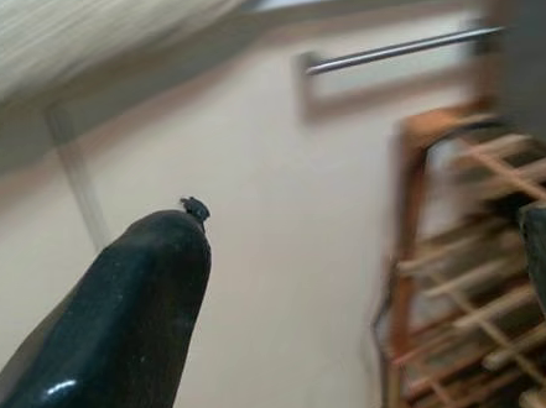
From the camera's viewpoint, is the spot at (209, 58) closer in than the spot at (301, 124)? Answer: yes
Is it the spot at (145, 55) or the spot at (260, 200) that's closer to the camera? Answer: That's the spot at (145, 55).
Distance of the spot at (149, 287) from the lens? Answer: About 7.2 cm from the camera.
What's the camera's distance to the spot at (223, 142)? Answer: I'd say 40.7 cm.
